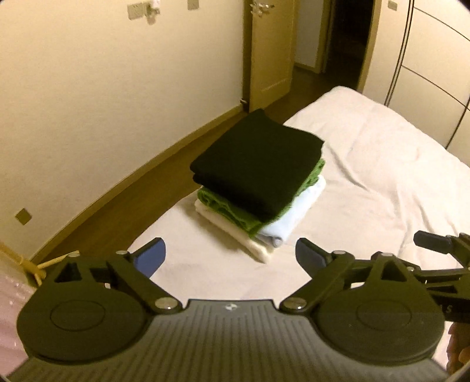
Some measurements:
Operator: Which one is farther, camera-wise: the white bed sheet near (x=394, y=183) or the black garment near (x=258, y=164)?
Robot: the white bed sheet
Operator: need width of the black garment near (x=258, y=164)
Measure in cm. Round it.
Robot: 21 centimetres
